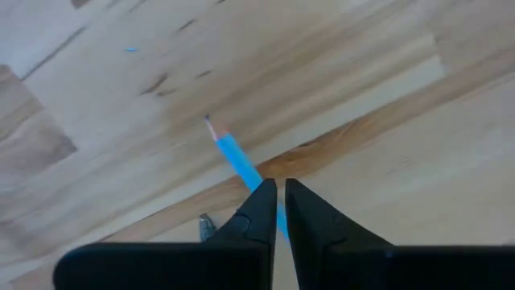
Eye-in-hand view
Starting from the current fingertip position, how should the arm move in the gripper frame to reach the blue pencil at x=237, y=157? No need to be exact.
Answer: Left 2 cm / up 1 cm / forward 1 cm
